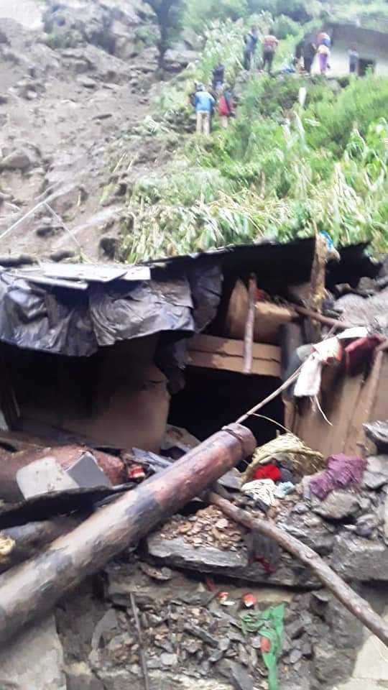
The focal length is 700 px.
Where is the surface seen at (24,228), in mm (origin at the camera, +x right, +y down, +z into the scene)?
(-3045, -2088, 12570)

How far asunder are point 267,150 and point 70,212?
12.7ft

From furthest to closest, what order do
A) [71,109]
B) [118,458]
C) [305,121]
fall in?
1. [71,109]
2. [305,121]
3. [118,458]

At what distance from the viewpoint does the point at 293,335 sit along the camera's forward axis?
5973mm

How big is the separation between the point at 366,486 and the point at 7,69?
52.3 feet

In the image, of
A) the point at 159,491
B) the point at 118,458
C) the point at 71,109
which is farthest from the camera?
the point at 71,109

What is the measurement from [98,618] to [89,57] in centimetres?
1650

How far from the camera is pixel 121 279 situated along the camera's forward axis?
479 centimetres

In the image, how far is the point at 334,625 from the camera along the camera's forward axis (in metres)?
4.00

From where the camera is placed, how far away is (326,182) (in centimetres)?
998

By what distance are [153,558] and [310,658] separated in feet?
3.51

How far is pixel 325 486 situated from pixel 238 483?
65 cm

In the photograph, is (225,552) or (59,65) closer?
(225,552)

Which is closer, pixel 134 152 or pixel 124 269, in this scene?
pixel 124 269

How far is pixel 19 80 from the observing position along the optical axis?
1678 centimetres

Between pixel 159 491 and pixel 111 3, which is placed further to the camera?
pixel 111 3

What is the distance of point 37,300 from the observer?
4750 mm

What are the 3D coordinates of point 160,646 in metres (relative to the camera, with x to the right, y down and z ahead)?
(-0.19, 1.69, 3.93)

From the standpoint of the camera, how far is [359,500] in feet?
14.0

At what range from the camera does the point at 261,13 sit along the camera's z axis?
18.1 meters

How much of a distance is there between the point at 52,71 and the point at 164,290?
14132 mm

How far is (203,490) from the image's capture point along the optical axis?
4.23 meters

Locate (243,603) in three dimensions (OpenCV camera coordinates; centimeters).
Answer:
(29, 153, 414)
